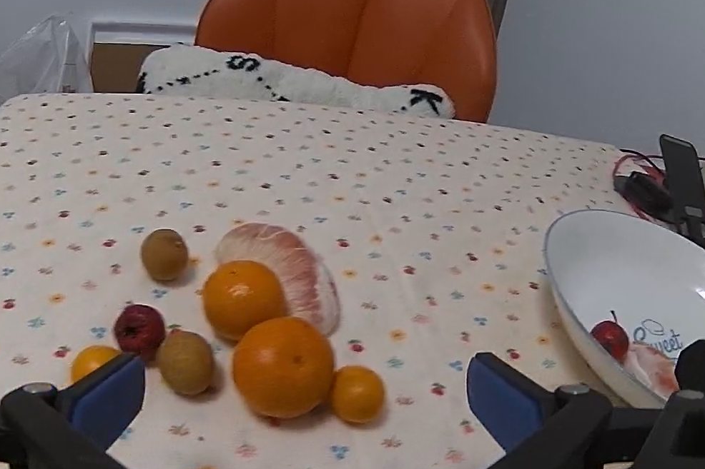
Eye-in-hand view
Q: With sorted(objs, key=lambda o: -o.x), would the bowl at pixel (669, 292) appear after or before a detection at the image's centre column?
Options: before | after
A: before
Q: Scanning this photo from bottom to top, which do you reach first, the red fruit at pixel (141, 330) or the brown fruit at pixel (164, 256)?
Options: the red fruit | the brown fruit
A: the red fruit
